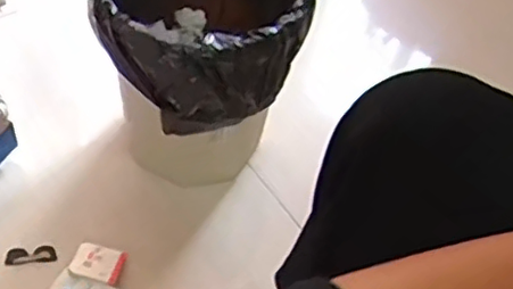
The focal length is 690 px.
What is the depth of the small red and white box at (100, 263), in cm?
85.4
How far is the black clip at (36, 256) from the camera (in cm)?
86.6
